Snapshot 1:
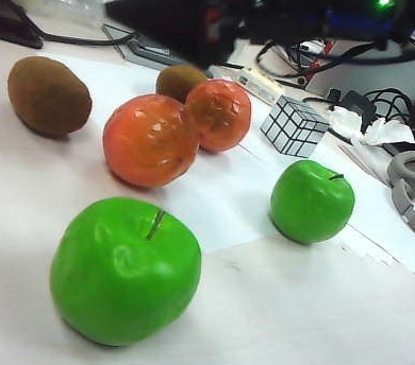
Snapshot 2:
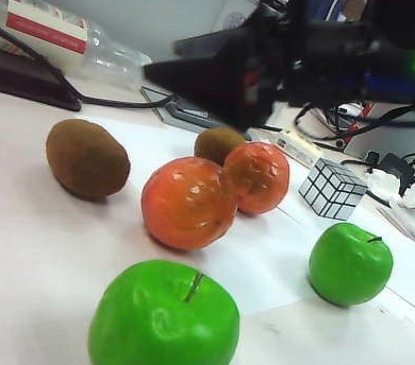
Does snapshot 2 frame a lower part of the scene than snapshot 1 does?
no

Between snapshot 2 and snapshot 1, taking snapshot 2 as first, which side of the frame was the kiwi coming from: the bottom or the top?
the bottom

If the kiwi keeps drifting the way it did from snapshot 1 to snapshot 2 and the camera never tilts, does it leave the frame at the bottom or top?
bottom

